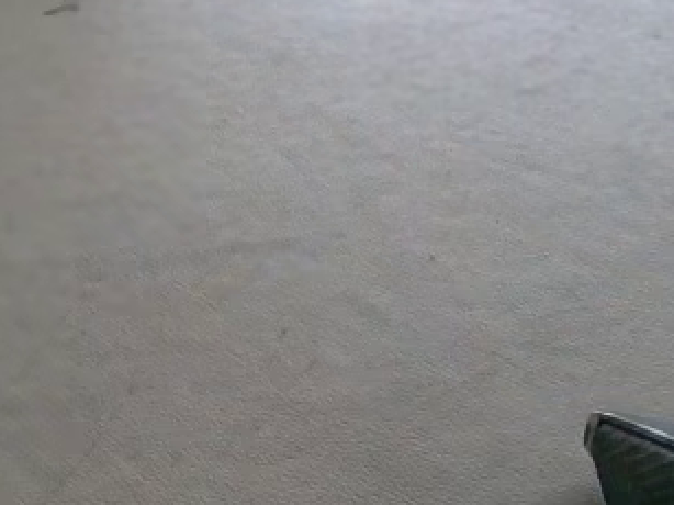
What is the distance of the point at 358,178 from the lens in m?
0.149

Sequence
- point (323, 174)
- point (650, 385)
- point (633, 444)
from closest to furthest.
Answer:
point (633, 444)
point (650, 385)
point (323, 174)

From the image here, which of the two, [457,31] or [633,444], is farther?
[457,31]

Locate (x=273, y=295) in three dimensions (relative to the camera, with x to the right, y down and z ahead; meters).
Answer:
(-0.009, 0.007, 0.128)

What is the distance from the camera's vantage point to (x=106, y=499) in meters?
0.102

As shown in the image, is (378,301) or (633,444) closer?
(633,444)

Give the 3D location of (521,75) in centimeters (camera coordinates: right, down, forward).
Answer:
(3.3, -3.1, 17.1)

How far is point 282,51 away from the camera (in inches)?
7.12

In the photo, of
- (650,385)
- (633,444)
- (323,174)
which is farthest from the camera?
(323,174)

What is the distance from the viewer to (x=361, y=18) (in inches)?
7.45

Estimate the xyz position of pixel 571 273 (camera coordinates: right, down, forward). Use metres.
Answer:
(0.033, 0.003, 0.131)

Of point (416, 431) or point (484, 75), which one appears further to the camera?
point (484, 75)

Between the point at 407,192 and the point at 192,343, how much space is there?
45mm

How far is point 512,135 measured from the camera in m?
0.157

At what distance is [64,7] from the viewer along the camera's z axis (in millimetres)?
198

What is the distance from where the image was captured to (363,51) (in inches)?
7.06

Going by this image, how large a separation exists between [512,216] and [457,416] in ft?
0.133

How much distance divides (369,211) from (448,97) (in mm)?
35

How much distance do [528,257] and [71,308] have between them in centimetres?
6.7

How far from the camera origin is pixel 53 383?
11.6 cm

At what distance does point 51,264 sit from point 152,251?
0.053 ft

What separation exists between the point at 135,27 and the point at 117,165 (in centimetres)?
5.0

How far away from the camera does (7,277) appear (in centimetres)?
13.2
